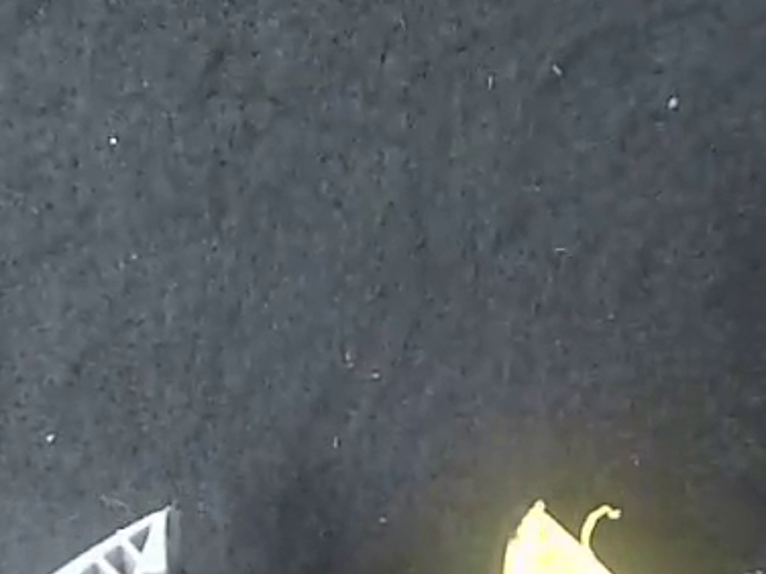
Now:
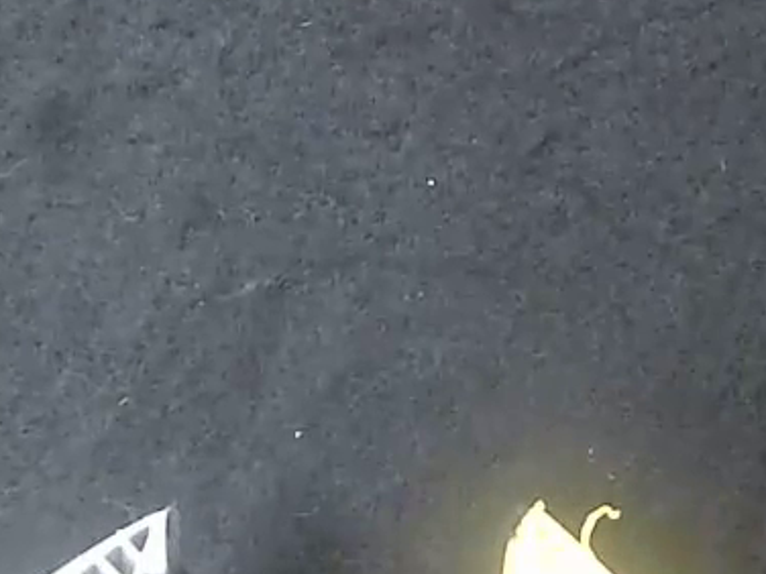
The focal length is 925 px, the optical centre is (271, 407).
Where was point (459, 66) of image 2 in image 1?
[116, 20]
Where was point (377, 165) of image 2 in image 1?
[62, 145]
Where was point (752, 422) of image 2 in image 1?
[497, 277]
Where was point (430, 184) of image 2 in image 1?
[119, 146]
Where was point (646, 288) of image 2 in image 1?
[358, 179]
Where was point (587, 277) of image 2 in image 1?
[298, 188]
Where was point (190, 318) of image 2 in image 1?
out of view
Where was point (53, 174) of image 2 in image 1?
out of view
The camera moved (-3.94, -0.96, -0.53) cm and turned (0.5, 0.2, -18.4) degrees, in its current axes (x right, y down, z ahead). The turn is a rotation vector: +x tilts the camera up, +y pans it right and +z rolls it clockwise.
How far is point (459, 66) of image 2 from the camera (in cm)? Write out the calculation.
Match in image 1: (116, 20)
Lens distortion: small
Without the rotation = (116, 20) rotated by (-0.5, -0.2, 18.4) degrees = (242, 0)
Disparity in x = 242 − 459 = -217 px
Pixels from centre = 242 − 271 = -29 px
Depth = (focal length × move right − pixels from centre × move ahead) ÷ disparity = (925 × (-3.94) − (-29) × (-0.53)) ÷ (-217) = (-3644.5 − 15.37) ÷ (-217) = -3659.87 ÷ (-217) = 16.9 cm
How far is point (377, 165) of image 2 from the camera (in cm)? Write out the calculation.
Match in image 1: (62, 145)
Lens distortion: small
Without the rotation = (62, 145) rotated by (-0.5, -0.2, 18.4) degrees = (151, 100)
Disparity in x = 151 − 377 = -226 px
Pixels from centre = 151 − 271 = -120 px
Depth = (focal length × move right − pixels from centre × move ahead) ÷ disparity = (925 × (-3.94) − (-120) × (-0.53)) ÷ (-226) = (-3644.5 − 63.6) ÷ (-226) = -3708.1 ÷ (-226) = 16.4 cm
